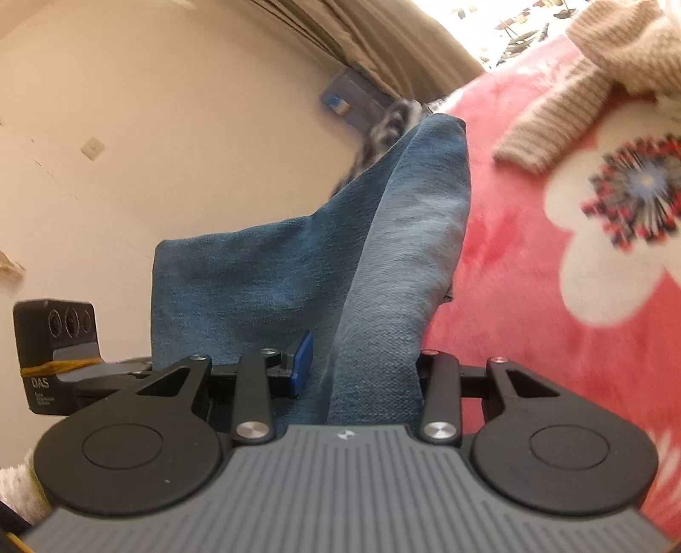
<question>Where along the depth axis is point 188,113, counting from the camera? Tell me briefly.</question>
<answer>It's about 42.4 inches away.</answer>
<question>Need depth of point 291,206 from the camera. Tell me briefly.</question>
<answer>Somewhere near 49.9 inches.</answer>
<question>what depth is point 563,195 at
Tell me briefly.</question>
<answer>Approximately 9.1 inches.</answer>
